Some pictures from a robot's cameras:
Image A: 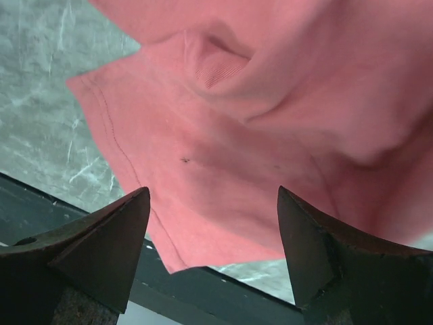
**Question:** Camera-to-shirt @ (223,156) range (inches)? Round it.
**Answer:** 7 inches.

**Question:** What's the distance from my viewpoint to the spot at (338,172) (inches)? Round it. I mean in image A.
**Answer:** 6 inches.

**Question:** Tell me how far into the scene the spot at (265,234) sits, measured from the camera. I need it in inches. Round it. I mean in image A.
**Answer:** 8 inches.

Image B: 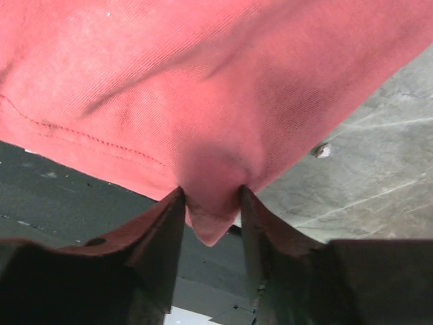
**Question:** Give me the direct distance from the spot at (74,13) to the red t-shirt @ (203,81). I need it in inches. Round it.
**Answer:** 2 inches.

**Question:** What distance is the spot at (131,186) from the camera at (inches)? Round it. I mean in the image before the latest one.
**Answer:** 9 inches.

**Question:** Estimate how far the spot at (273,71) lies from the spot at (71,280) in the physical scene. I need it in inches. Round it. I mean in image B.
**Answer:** 4 inches.

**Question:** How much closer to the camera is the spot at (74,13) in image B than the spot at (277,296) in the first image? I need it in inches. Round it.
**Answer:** 6 inches.

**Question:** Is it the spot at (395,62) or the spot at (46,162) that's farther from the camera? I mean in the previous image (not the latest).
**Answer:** The spot at (46,162).

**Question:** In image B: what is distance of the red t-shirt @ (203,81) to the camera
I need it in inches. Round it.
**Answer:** 4 inches.

